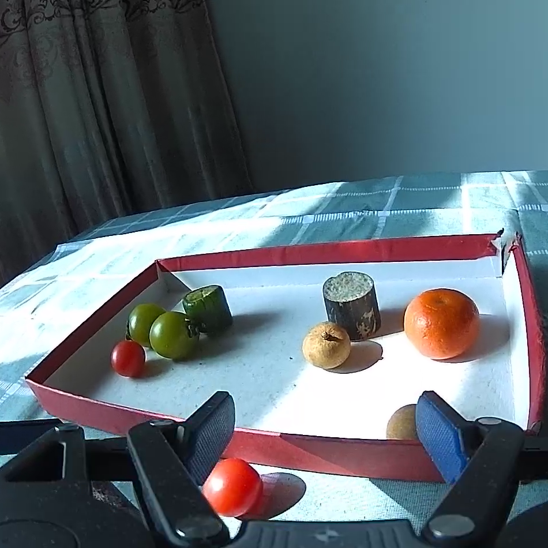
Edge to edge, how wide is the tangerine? 4.4 cm
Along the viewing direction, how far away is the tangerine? 23.2 cm
